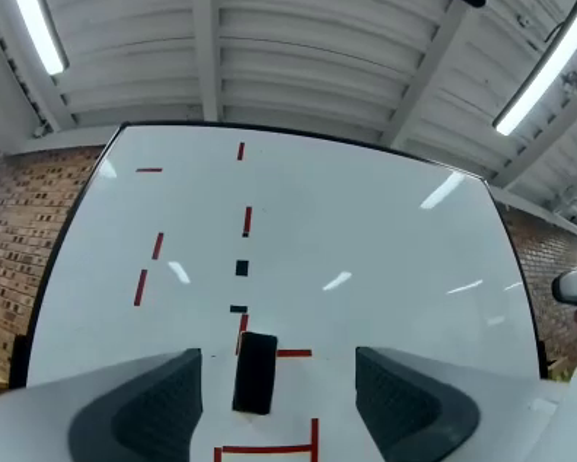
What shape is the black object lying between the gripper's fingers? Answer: It is roughly rectangular, longer than it is wide.
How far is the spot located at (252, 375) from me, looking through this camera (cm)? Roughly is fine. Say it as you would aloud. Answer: Twenty-six centimetres.
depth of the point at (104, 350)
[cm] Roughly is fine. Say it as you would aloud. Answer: Twenty-five centimetres.
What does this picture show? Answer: It shows a gripper's view of a shiny white board marked with red and black strips, with a black block between the fingers, in a room with brick walls and a white ceiling.
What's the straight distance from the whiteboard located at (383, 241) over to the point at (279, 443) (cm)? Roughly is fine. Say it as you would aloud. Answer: Forty-one centimetres.
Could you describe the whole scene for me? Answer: A gripper's two dark-tipped fingers reach over a glossy white surface with a black edge, where a black block sits among red and black strips. Beyond the surface there are brick walls on both sides and a white ceiling with beams. Bright tube lights hang overhead and reflect off the surface.
